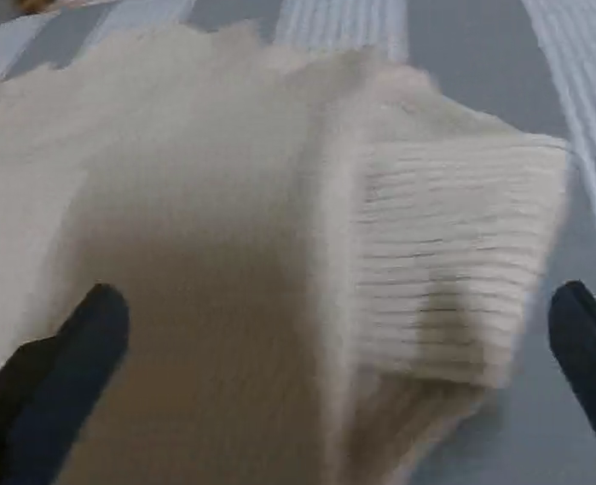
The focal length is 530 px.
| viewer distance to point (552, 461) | 15 cm |
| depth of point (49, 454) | 8 cm |
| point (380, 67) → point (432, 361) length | 17 cm |
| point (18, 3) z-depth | 213 cm |
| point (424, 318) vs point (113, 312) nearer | point (113, 312) |
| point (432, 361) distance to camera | 17 cm |
